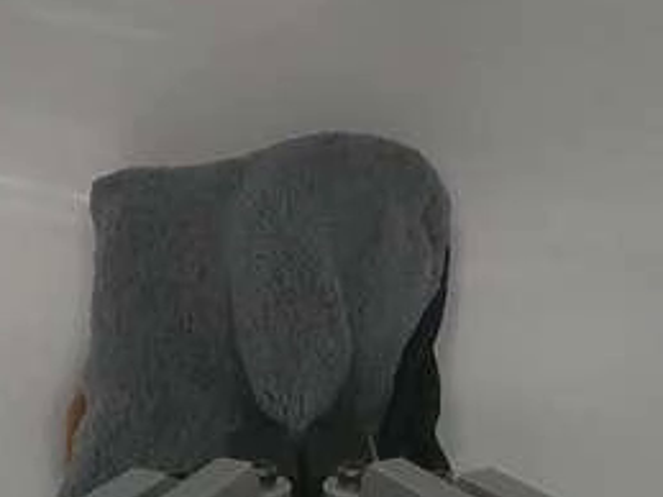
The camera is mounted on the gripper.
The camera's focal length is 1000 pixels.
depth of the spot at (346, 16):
250 millimetres
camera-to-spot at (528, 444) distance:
254 millimetres
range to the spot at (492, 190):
273 millimetres
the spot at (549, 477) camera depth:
250 millimetres
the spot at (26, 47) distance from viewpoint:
255 millimetres
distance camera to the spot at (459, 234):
276 millimetres
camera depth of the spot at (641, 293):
272 millimetres
